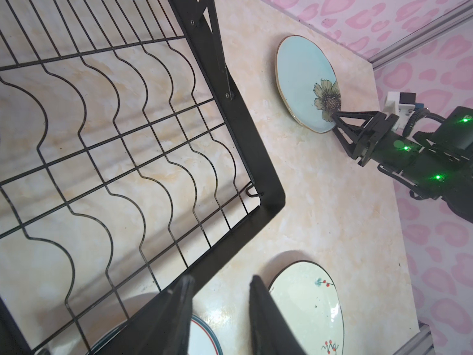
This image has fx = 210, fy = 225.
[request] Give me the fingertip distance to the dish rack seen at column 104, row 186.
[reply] The fingertips are 0.181 m from the dish rack.
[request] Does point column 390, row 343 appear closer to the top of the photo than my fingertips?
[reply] No.
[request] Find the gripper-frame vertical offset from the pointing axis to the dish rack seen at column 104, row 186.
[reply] Shift 0.029 m down.
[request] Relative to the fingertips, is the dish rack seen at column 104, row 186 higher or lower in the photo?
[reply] The dish rack seen at column 104, row 186 is higher in the photo.
